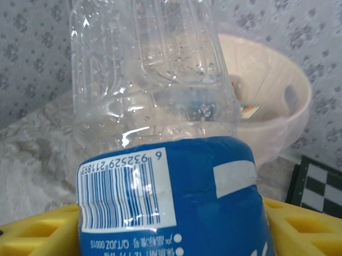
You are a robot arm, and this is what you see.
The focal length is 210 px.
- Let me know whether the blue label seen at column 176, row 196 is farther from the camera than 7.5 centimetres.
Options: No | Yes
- No
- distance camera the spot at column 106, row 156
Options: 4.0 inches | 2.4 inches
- 2.4 inches
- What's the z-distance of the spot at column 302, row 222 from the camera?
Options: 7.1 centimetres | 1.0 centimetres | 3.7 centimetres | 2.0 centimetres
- 7.1 centimetres
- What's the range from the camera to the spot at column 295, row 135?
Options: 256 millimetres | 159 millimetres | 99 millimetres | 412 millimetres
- 256 millimetres
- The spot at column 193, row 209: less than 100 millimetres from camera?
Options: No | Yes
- Yes
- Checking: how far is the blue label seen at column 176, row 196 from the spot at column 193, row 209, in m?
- 0.005 metres.
